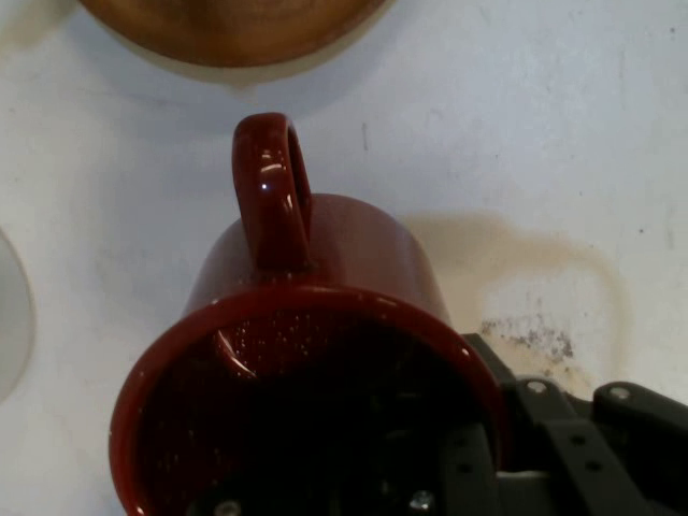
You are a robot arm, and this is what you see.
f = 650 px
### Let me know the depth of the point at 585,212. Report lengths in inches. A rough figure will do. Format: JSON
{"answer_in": 9}

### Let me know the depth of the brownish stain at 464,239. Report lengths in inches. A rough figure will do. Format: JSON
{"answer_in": 10}

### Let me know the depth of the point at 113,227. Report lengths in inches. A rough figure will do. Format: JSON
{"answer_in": 10}

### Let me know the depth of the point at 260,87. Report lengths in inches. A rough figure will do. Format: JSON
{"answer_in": 10}

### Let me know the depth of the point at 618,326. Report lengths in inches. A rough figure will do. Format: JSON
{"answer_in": 10}

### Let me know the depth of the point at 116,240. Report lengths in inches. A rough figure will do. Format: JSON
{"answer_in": 10}

